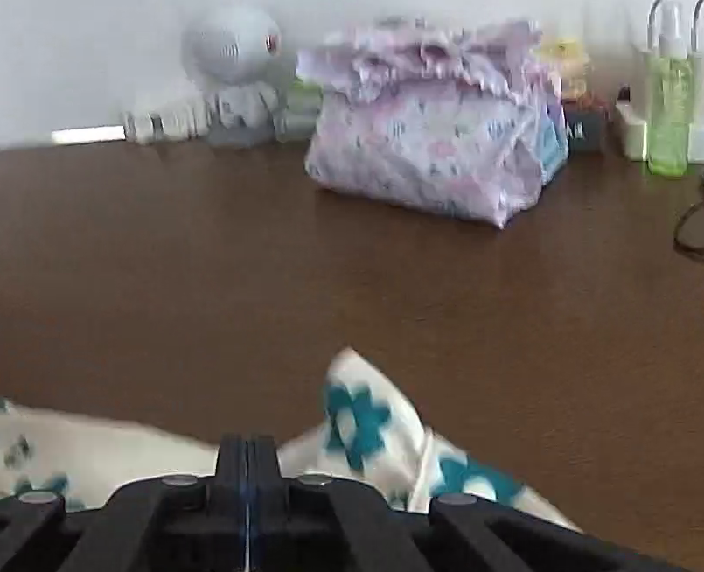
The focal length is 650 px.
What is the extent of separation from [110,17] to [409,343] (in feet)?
1.771

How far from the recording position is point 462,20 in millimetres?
566

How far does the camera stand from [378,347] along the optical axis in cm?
29.5

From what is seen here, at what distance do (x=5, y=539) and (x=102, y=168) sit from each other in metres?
0.577

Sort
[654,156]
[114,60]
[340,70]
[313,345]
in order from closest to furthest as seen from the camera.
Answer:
[313,345], [340,70], [654,156], [114,60]

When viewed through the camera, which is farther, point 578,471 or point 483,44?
point 483,44

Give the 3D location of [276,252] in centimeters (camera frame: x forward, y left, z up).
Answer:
(39.1, 4.5, 2.0)

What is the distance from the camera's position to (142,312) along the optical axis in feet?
1.125

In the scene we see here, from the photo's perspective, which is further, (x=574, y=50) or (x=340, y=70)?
(x=574, y=50)

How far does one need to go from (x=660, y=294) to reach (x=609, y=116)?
27.6 centimetres

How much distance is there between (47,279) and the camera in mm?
392

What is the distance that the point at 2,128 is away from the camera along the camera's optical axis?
72.0 centimetres

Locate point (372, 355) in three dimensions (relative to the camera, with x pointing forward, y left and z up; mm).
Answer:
(291, -9, -31)

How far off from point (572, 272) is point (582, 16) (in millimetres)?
327

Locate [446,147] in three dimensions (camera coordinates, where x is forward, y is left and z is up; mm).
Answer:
(380, -57, 81)

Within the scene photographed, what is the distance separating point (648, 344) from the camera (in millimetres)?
275

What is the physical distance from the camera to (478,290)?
0.329 metres

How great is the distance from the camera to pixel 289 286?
1.159 ft

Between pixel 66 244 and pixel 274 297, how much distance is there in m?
0.193

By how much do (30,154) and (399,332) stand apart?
0.588 meters

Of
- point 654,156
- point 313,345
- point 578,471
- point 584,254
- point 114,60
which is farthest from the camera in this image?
point 114,60

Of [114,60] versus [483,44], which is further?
[114,60]

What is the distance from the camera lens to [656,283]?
31.7 centimetres
